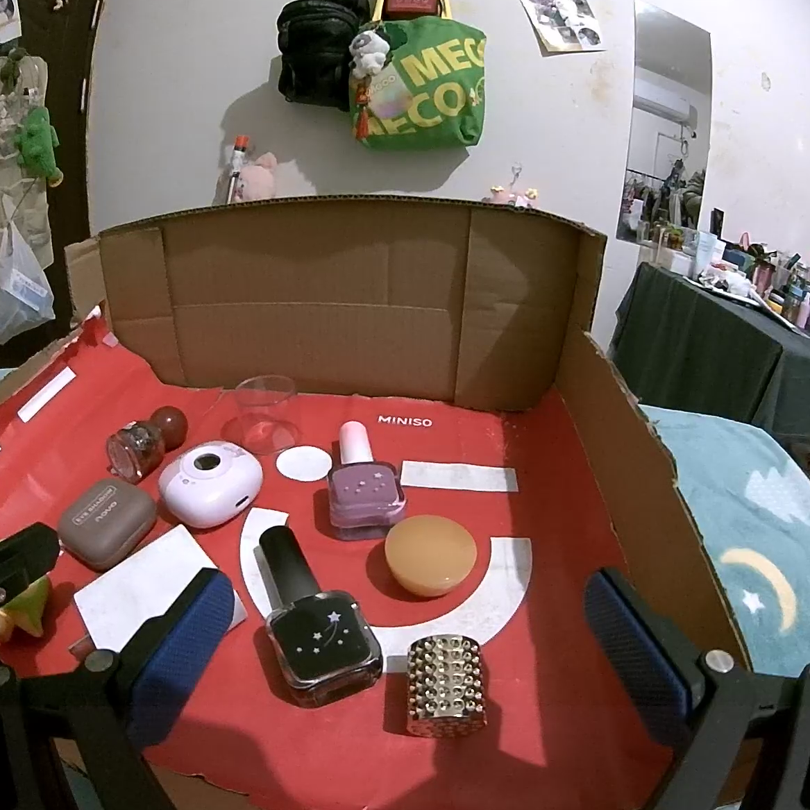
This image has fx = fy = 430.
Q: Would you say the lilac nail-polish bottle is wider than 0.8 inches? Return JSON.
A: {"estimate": true}
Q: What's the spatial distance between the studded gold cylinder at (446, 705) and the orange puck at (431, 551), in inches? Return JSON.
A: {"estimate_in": 2.7}
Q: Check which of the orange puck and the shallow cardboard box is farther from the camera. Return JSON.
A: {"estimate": "shallow cardboard box"}
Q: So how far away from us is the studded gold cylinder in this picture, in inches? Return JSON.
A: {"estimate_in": 4.4}
